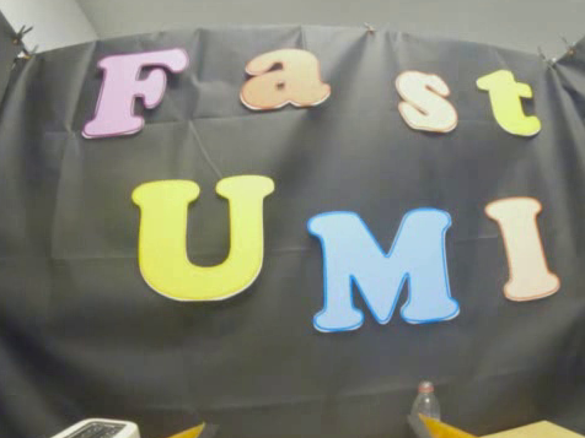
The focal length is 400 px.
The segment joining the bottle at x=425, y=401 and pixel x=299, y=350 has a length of 33.0 centimeters.
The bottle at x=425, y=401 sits 72.4 centimeters from the camera.
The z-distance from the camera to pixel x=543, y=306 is 90.6 centimeters.
